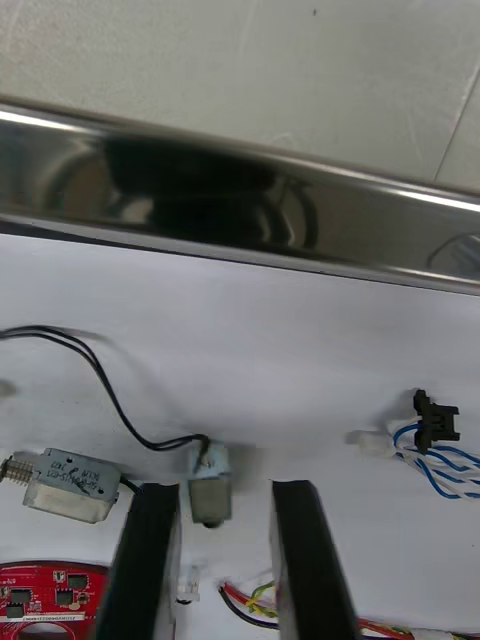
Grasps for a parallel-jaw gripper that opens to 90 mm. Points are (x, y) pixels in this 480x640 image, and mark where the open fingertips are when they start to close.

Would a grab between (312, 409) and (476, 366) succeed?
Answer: No

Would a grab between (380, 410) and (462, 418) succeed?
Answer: Yes

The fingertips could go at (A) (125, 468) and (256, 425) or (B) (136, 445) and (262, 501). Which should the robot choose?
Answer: B

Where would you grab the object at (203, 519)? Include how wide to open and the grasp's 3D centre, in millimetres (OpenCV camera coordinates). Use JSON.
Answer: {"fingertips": [[153, 499], [273, 455]], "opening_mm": 37, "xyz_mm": [-5, 46, 108]}

